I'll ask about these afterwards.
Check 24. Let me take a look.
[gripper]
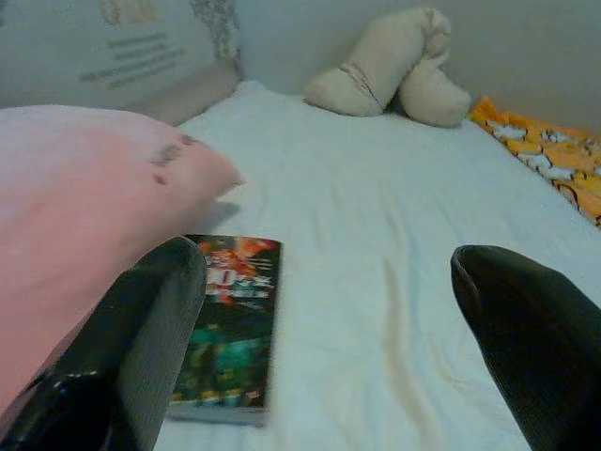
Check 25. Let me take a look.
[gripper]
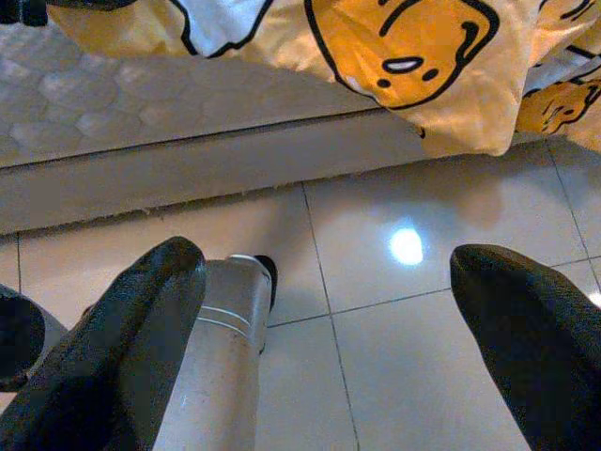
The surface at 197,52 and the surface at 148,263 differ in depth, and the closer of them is the surface at 148,263.
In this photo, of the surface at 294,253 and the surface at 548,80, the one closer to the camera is the surface at 548,80.
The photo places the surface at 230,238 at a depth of 69.6 centimetres.
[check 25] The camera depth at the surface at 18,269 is 67.3 centimetres.
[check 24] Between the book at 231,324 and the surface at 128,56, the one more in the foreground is the book at 231,324.
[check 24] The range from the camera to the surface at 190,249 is 9.6 centimetres.
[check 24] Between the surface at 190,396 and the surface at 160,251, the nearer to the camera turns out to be the surface at 160,251.
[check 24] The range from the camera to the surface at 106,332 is 6.1 centimetres.
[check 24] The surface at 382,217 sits 56.7 centimetres from the camera.
